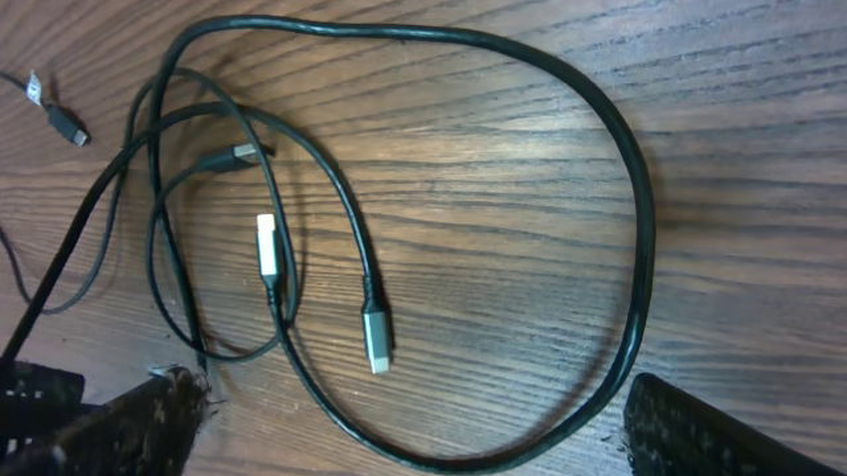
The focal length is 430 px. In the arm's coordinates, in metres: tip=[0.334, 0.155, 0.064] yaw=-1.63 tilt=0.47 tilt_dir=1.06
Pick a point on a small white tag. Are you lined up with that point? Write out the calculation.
Small white tag: at (33, 87)
Spot straight below the gripper: (501, 289)
Error right in the picture ~ -0.280 m
Error up in the picture ~ 0.084 m
Picture right, in the arm's axes = (cos(yaw), sin(yaw)) = (cos(-1.63), sin(-1.63)) = (-0.059, -0.998)
Picture up, in the arm's axes = (-sin(yaw), cos(yaw)) = (0.998, -0.059)
Move = error right * picture right + error up * picture up = -0.280 * (-0.059, -0.998) + 0.084 * (0.998, -0.059) = (0.100, 0.274) m
New position = tip + move = (0.334, 0.155) + (0.100, 0.274) = (0.434, 0.429) m
Length of the move = sqrt(0.100**2 + 0.274**2) = 0.292 m
Lined up (within 0.02 m)? 0.292 >= 0.02, so no
